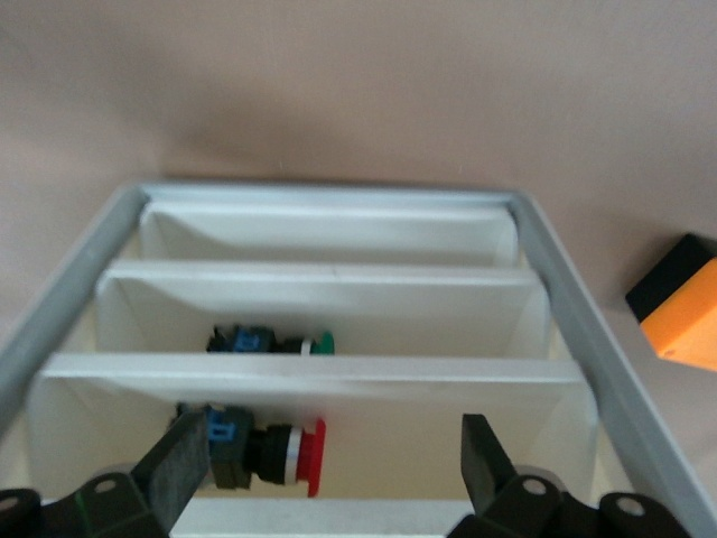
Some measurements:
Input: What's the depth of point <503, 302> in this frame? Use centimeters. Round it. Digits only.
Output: 26
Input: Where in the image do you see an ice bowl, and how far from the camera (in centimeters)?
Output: Ice bowl not found.
